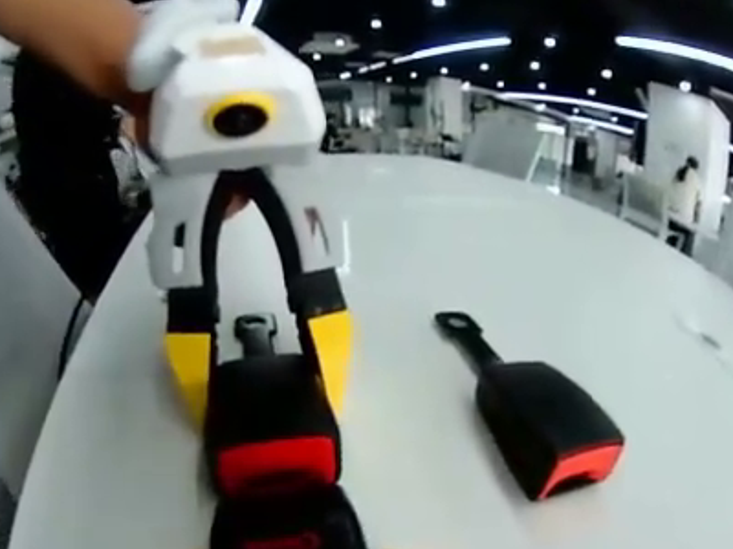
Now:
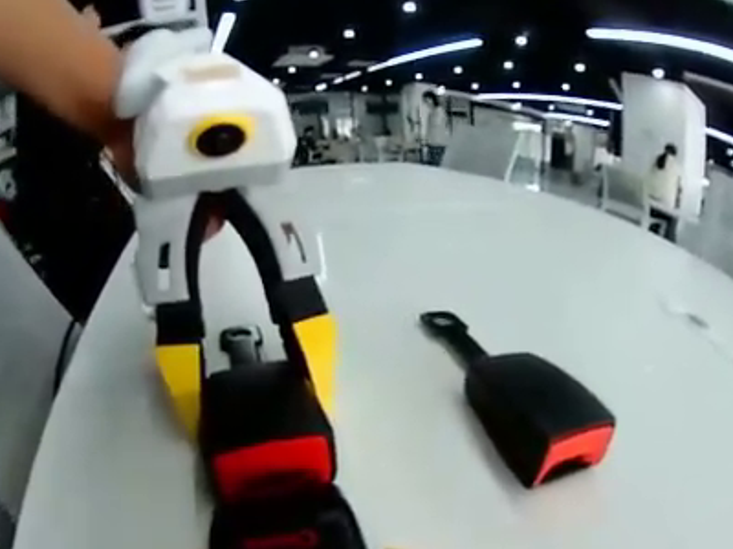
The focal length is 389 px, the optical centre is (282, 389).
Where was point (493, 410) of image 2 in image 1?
[503, 419]
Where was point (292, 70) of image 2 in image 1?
[317, 57]
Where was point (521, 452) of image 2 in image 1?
[527, 463]
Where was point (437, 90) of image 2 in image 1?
[461, 85]
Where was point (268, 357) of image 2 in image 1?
[282, 349]
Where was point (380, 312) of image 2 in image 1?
[394, 307]
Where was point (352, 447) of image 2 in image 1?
[359, 448]
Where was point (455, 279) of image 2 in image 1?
[474, 277]
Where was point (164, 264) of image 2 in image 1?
[178, 246]
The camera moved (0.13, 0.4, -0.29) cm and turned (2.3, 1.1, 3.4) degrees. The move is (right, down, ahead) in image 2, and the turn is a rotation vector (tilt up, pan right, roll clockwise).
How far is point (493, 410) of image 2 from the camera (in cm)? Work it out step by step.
Match in image 1: (503, 419)
Lens distortion: too large to triangulate
Estimated depth ≈ 15.8 cm
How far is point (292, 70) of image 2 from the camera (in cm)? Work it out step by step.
Match in image 1: (317, 57)
Lens distortion: too large to triangulate
Estimated depth ≈ 442.1 cm
